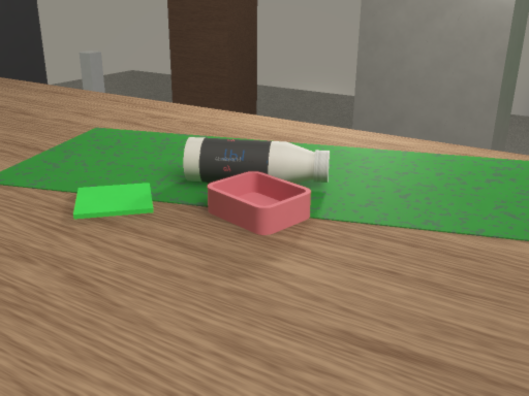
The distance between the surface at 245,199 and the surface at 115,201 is 11.3 centimeters.
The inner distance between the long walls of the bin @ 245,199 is 5.2 centimeters.
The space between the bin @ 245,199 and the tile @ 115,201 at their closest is 4.6 centimeters.
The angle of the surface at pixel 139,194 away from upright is 90 degrees.
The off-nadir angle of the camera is 69 degrees.
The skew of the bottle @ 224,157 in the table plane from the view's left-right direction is 8 degrees.
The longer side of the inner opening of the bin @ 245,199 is 6.6 centimeters.
